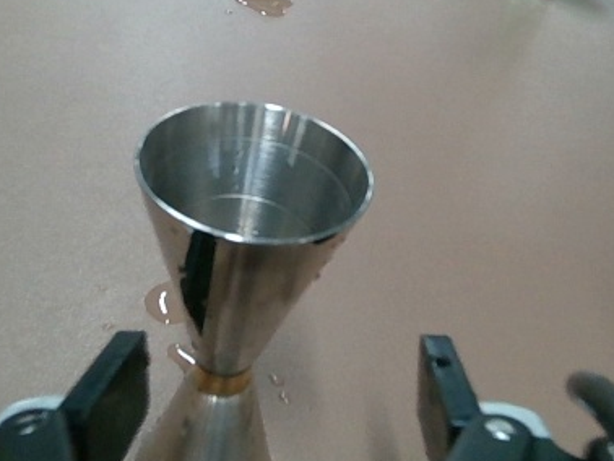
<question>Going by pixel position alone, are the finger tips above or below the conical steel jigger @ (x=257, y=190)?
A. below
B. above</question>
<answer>A.</answer>
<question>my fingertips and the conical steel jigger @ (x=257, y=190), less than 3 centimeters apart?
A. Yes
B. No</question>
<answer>B.</answer>
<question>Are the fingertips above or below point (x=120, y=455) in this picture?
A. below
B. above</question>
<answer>B.</answer>
